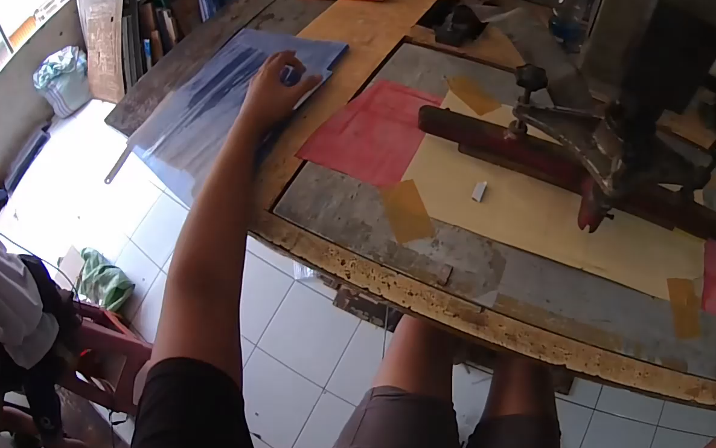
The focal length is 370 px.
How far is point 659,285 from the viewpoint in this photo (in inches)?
13.80

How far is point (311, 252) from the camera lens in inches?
17.84

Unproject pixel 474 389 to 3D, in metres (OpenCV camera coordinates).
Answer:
(0.370, 0.573, 1.134)

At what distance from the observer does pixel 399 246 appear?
436mm

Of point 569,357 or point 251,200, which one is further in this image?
point 251,200

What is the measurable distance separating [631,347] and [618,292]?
71 mm

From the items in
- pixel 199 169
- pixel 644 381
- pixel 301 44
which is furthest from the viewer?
pixel 301 44

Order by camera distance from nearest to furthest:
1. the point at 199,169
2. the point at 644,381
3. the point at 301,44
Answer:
the point at 644,381
the point at 199,169
the point at 301,44

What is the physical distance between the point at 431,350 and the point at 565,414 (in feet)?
2.517

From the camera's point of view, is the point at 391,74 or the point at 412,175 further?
the point at 391,74

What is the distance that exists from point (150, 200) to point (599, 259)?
2.036m

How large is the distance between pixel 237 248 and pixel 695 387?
1.931 feet

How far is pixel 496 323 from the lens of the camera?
37.9 cm

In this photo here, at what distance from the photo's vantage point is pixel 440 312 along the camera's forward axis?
39.9cm

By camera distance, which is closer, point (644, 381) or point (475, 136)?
point (644, 381)

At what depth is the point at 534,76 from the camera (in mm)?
325

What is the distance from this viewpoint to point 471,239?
42.6cm

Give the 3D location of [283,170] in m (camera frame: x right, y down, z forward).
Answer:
(-0.108, -0.073, 0.519)

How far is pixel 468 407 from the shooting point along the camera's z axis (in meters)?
1.088

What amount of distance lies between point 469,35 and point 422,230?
413 mm

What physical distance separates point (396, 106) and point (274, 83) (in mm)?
188

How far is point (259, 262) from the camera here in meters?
1.469

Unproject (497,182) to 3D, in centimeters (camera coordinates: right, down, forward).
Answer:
(17.8, -5.2, 45.2)
